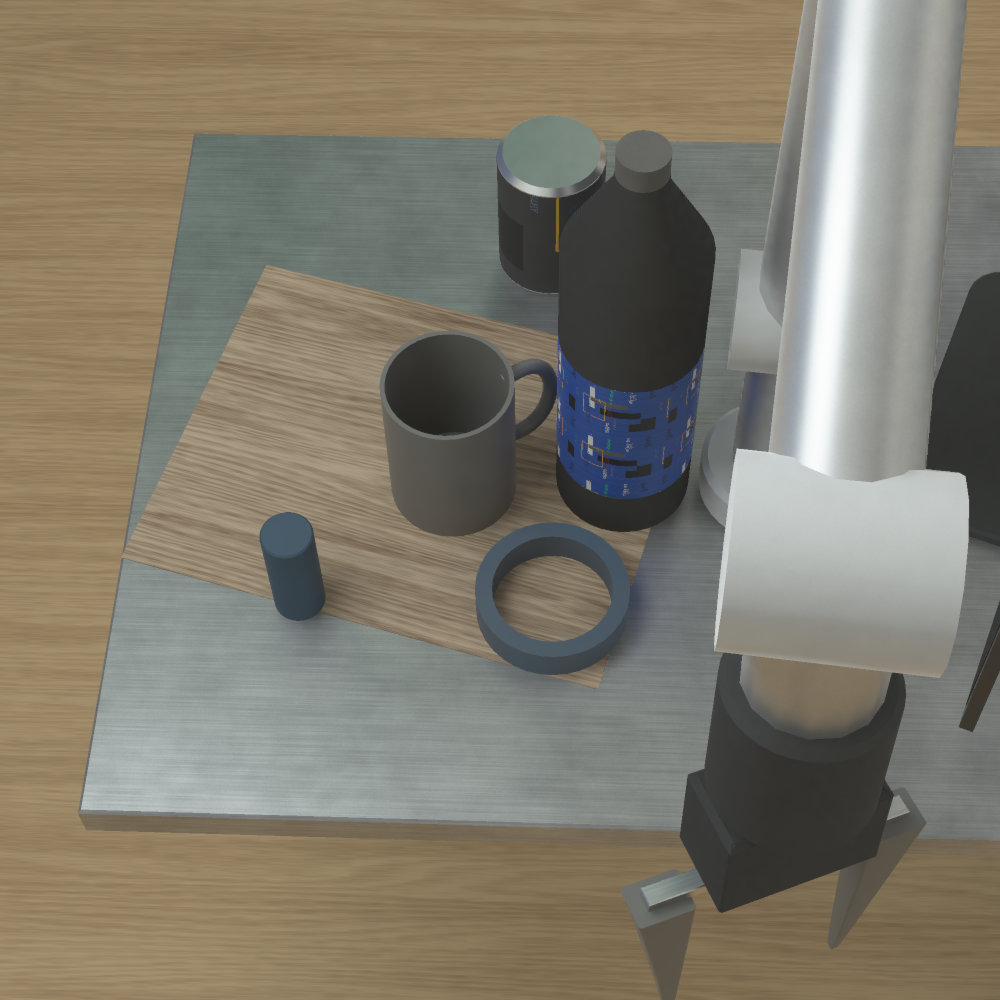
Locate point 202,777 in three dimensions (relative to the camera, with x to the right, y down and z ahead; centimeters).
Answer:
(-18.0, 16.8, 114.3)

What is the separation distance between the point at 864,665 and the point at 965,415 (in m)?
0.66

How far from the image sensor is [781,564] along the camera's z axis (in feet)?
2.04

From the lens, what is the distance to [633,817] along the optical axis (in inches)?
44.24

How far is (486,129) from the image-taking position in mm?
2369

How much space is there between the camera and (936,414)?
4.152 ft

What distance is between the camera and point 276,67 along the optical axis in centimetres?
243.4

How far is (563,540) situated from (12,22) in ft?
5.24

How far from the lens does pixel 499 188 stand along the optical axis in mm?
1280

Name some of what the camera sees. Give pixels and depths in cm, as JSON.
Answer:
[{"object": "bottle", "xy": [631, 341], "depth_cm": 105.9}]

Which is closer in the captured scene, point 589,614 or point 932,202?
point 932,202

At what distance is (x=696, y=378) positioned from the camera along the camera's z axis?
3.697ft

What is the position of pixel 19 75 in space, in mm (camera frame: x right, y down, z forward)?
(-621, -549, 2434)

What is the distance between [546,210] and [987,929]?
917mm

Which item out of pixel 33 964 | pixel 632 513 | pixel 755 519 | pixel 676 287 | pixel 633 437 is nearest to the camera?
pixel 755 519

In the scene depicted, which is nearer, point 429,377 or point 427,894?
point 429,377

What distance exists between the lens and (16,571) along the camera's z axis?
2031mm

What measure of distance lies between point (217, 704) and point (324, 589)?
99mm
